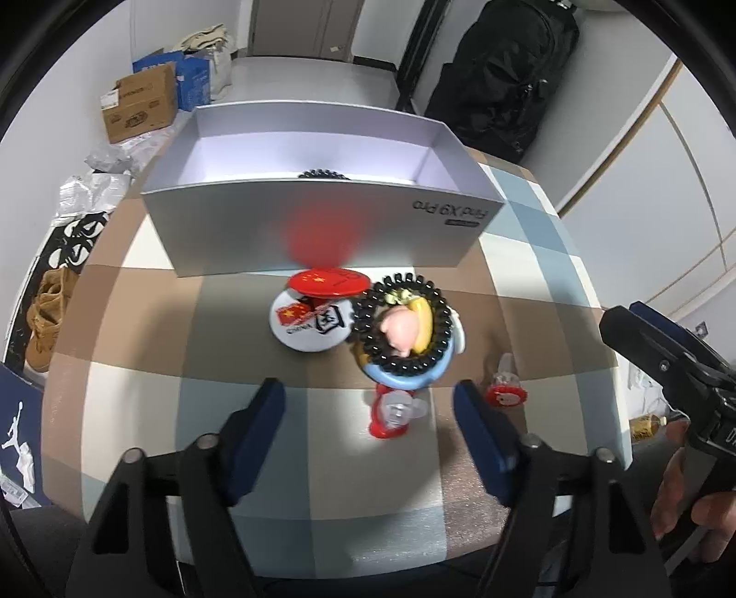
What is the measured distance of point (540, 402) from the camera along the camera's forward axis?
15.3 centimetres

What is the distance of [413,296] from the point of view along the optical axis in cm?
14.4

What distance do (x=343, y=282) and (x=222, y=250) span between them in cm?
6.4

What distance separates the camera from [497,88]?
320 mm

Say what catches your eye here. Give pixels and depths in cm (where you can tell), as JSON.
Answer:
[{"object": "black bead bracelet", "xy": [405, 322]}, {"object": "red flag badge", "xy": [328, 281], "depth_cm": 13.6}, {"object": "white badge", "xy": [310, 322], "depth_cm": 13.5}, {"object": "grey open box", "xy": [322, 225], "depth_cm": 12.9}]

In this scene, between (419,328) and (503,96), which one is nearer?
(419,328)

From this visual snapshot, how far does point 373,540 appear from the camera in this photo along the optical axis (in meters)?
0.099

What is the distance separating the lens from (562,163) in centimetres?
35.0

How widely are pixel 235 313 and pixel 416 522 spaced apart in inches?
5.42

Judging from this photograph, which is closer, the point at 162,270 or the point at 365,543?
the point at 365,543

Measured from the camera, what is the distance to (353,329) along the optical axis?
0.478ft

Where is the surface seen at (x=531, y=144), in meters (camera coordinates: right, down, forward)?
(0.324, -0.336, 0.418)

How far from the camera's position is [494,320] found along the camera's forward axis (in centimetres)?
17.4

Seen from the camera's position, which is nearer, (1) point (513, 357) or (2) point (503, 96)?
(1) point (513, 357)

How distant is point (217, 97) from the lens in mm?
958

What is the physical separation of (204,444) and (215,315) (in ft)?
0.266

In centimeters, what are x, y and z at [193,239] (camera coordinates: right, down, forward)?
(-8.4, -3.6, 11.5)

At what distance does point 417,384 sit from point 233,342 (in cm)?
9.2
